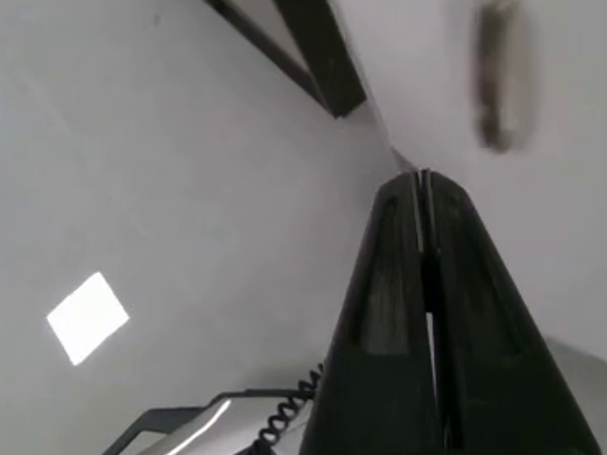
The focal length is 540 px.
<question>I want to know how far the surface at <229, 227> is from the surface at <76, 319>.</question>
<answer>Roughly 32.6 cm</answer>
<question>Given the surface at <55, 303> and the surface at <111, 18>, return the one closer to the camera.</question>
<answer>The surface at <55, 303></answer>
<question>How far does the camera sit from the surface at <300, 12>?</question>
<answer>Roughly 84.6 cm</answer>
